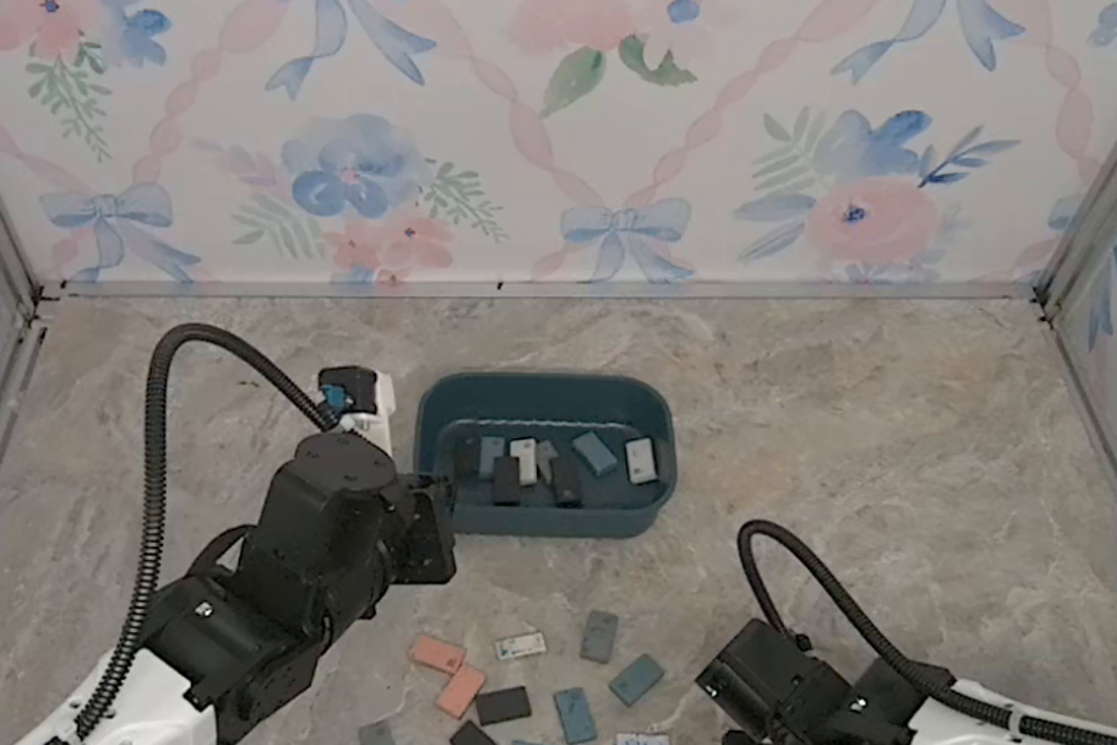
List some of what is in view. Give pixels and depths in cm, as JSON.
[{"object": "pink eraser", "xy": [460, 690], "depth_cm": 92.5}, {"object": "pink eraser", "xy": [449, 656], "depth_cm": 94.5}, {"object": "blue eraser", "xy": [573, 712], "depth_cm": 91.5}]
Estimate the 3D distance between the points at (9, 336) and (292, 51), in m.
0.491
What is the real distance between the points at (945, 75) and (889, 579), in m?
0.491
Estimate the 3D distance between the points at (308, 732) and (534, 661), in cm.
20.2
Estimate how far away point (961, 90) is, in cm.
105.8
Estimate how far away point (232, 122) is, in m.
1.094
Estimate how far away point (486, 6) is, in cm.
100.0
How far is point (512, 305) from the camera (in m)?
1.217
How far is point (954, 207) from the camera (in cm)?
117.7
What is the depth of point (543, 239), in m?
1.210
